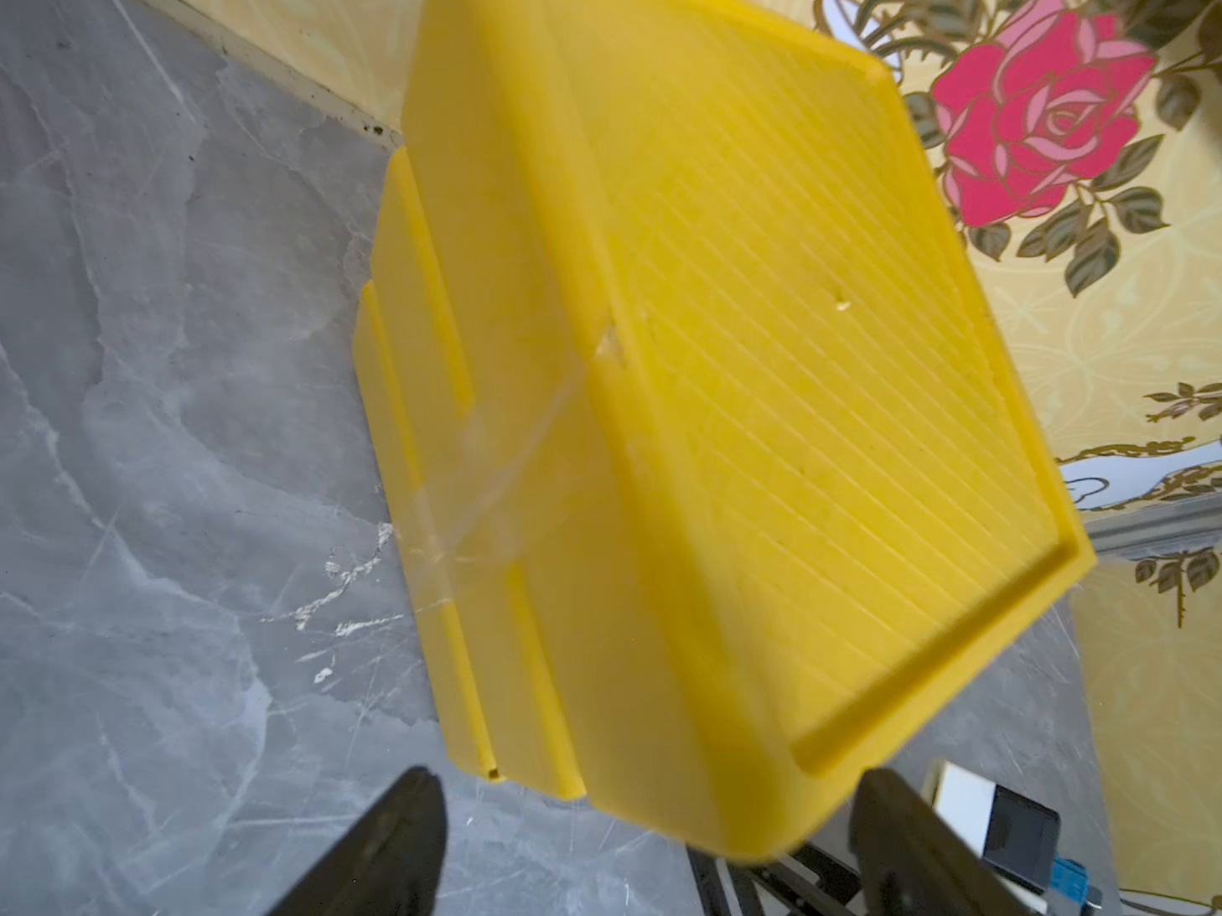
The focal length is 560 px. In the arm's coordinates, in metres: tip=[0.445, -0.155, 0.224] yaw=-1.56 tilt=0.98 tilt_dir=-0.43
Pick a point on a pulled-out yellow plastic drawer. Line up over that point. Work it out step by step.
Pulled-out yellow plastic drawer: pixel (734, 520)
Where the gripper would land: (395, 749)
Offset right in the image ≈ 0.026 m
Offset up in the image ≈ 0.051 m
Image right, in the arm's axes = (cos(yaw), sin(yaw)) = (cos(-1.56), sin(-1.56)) = (0.011, -1.000)
Image up, in the arm's axes = (-sin(yaw), cos(yaw)) = (1.000, 0.011)
Move = offset right × image right + offset up × image up = 0.026 × (0.011, -1.000) + 0.051 × (1.000, 0.011) = (0.051, -0.025) m
Goal = tip + move = (0.445, -0.155) + (0.051, -0.025) = (0.496, -0.180) m
Distance to move = √(0.051² + (-0.025)²) = 0.057 m
Already lined up (within 0.02 m)? 0.057 ≥ 0.02, so no
